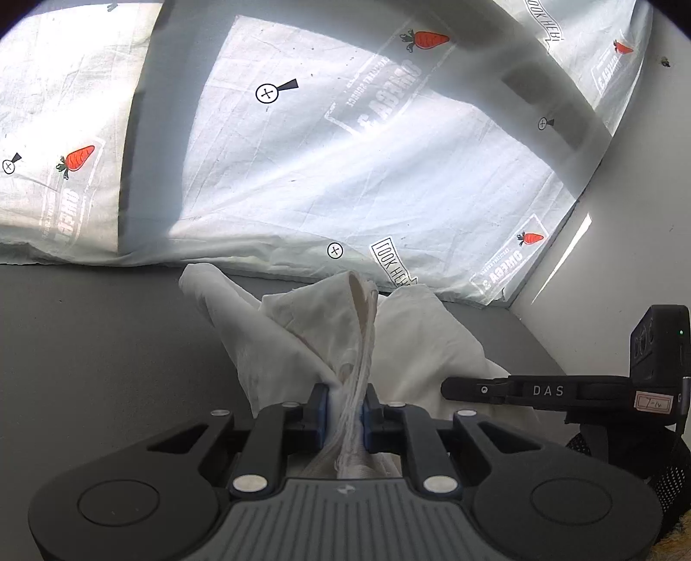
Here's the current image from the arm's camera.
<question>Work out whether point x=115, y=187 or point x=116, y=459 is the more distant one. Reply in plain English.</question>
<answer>The more distant is point x=115, y=187.</answer>
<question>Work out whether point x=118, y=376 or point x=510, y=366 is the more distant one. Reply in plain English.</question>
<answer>The more distant is point x=510, y=366.</answer>
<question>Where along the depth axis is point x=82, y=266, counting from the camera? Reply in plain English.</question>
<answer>That's 34.9cm.</answer>
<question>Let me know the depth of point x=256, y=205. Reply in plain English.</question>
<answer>Point x=256, y=205 sits about 44.0cm away.</answer>
